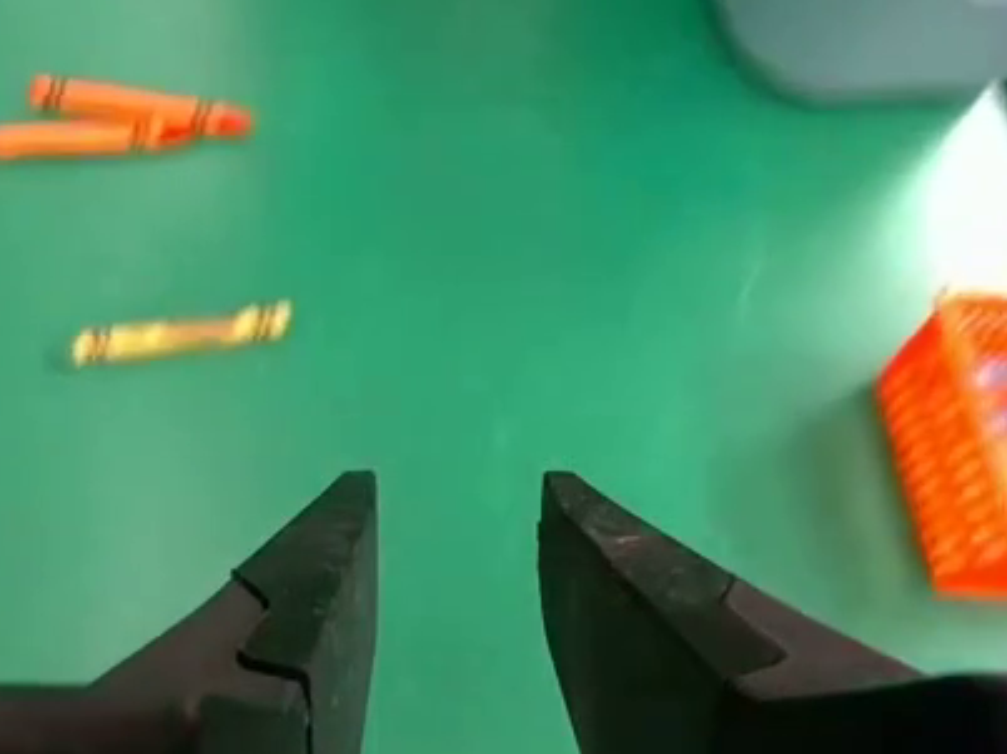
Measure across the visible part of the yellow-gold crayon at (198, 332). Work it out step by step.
Actual span ~ 8.0 cm
Edge pixels: (74, 350), (290, 319)
Span in the image = sqrt((290 - 74)**2 + (350 - 319)**2) = 218 px
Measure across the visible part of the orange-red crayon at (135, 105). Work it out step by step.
Actual span ~ 9.2 cm
Edge pixels: (30, 90), (251, 123)
Span in the image = sqrt((251 - 30)**2 + (123 - 90)**2) = 223 px
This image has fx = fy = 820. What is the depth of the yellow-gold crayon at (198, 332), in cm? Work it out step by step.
Distance = focal length * actual span / span in the image = 820 * 8.0 / 218 = 30.1 cm
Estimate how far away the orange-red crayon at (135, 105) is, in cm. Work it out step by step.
Distance = focal length * actual span / span in the image = 820 * 9.2 / 223 = 33.8 cm
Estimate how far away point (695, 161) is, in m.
0.364
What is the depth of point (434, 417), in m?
0.307
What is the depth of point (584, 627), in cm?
8.7
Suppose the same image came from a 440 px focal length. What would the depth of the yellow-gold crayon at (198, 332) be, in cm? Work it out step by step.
Distance = focal length * actual span / span in the image = 440 * 8.0 / 218 = 16.1 cm
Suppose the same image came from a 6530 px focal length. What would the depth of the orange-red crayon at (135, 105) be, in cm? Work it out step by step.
Distance = focal length * actual span / span in the image = 6530 * 9.2 / 223 = 269.4 cm
